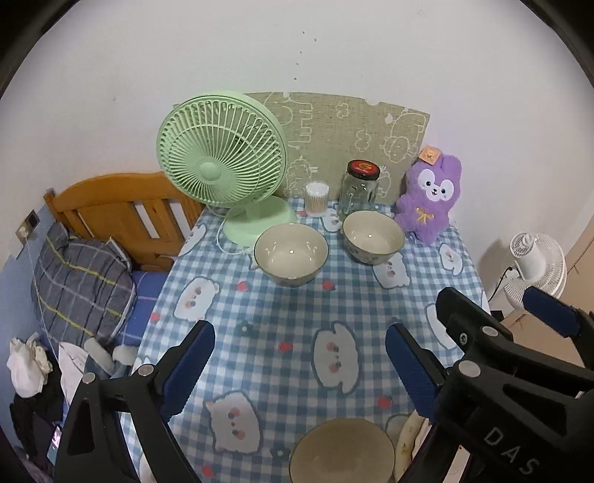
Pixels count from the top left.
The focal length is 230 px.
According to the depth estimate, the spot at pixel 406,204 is 479 millimeters from the camera.
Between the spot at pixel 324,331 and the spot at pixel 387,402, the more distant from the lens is the spot at pixel 324,331.
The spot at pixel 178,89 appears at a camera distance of 358 millimeters.
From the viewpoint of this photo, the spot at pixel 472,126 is 360 millimeters away.
